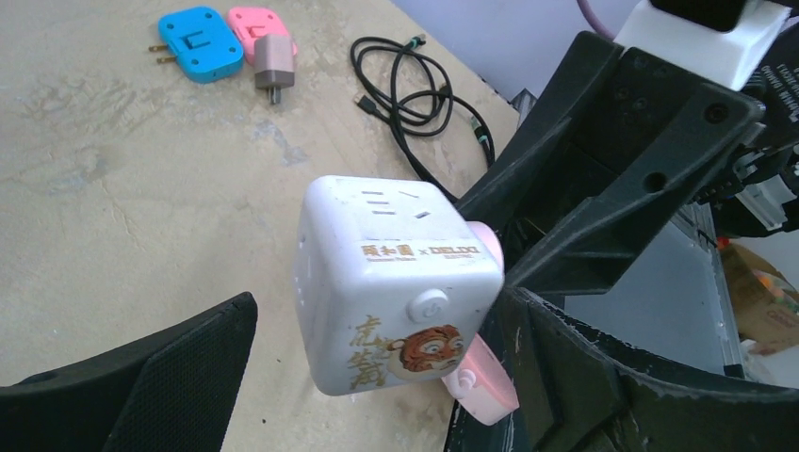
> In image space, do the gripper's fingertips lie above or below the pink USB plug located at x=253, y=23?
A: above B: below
B
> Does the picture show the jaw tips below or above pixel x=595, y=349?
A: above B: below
A
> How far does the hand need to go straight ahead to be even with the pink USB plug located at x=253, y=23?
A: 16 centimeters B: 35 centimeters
B
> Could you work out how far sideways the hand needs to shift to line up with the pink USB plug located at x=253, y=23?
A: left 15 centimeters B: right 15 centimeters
A
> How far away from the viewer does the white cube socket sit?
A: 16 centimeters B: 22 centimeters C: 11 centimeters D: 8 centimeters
C
